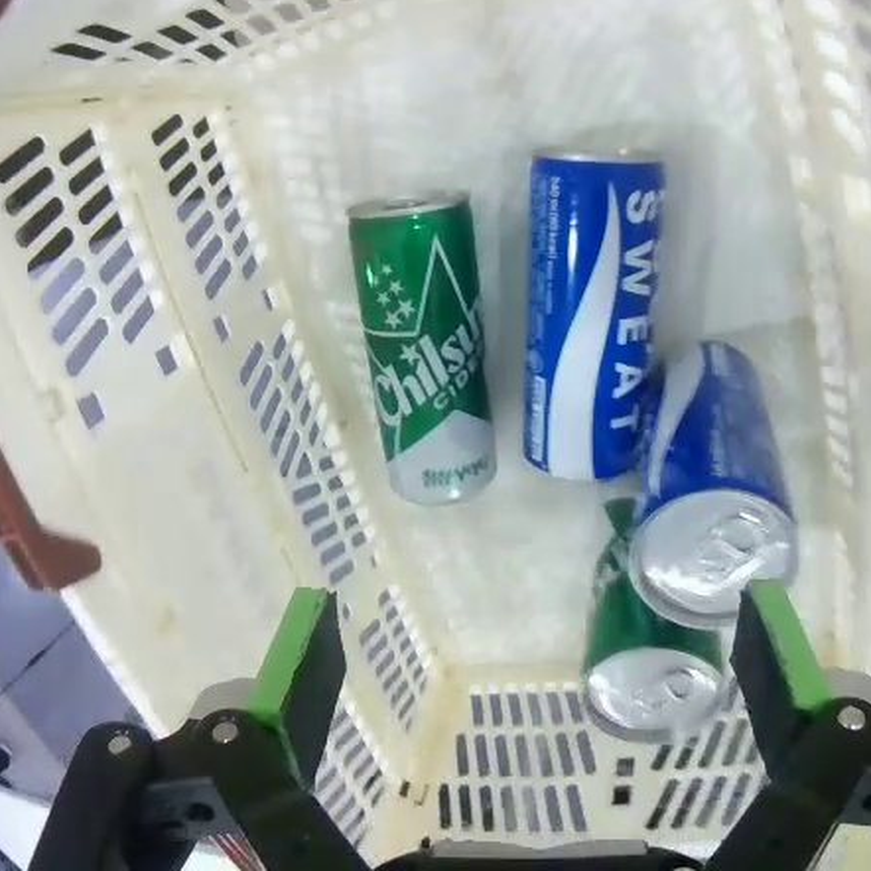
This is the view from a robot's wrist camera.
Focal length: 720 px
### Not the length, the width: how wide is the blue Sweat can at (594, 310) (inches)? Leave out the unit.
1.9

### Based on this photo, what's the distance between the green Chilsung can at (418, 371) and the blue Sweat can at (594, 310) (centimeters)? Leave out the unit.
7.6

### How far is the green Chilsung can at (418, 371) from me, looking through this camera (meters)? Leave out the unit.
0.288

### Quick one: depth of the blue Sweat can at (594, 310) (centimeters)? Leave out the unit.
25.9

